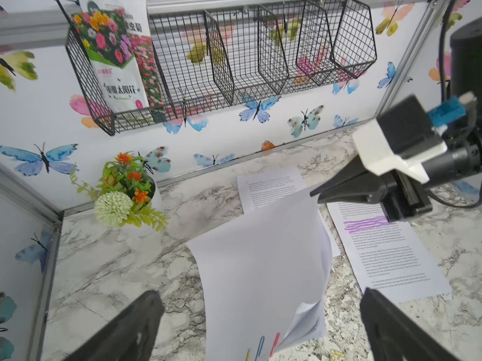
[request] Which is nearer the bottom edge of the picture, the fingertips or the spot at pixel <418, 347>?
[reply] the spot at pixel <418, 347>
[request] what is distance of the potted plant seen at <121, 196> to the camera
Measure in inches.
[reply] 15.7 inches
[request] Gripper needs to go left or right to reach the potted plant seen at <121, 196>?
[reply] left
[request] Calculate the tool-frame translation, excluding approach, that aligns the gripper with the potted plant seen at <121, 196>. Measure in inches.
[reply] 10.4 inches to the left and 4.4 inches down
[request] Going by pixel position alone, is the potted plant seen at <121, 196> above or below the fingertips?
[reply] above
